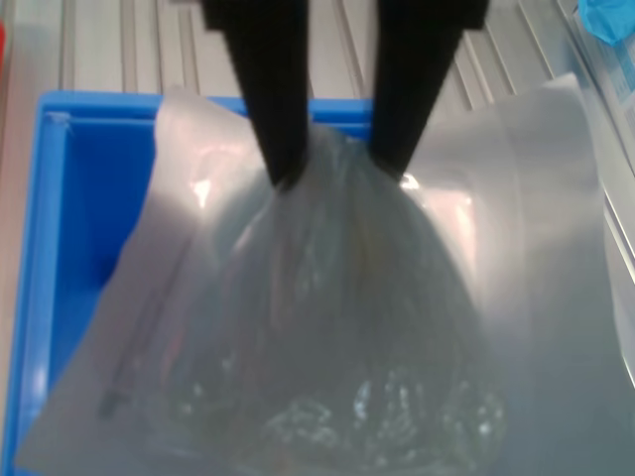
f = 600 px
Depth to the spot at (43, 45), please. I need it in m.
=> 0.409 meters
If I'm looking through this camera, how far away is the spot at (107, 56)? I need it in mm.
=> 415 millimeters
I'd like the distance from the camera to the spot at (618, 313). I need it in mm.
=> 388 millimeters
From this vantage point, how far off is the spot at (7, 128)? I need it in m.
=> 0.373 meters
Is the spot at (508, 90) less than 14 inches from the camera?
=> No
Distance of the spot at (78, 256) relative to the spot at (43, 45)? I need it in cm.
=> 21.9 centimeters
